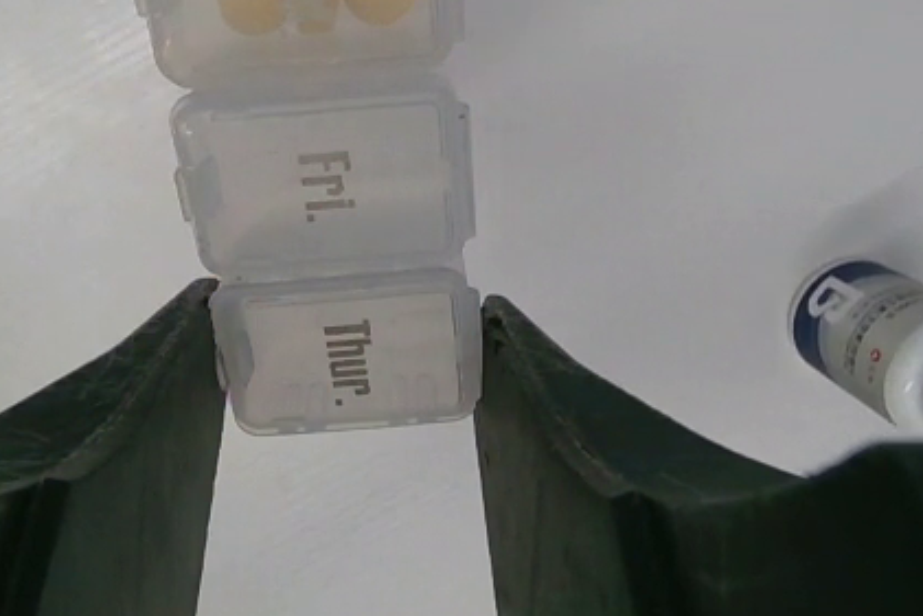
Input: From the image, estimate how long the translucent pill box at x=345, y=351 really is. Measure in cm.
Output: 3.9 cm.
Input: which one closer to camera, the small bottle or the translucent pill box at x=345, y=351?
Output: The translucent pill box.
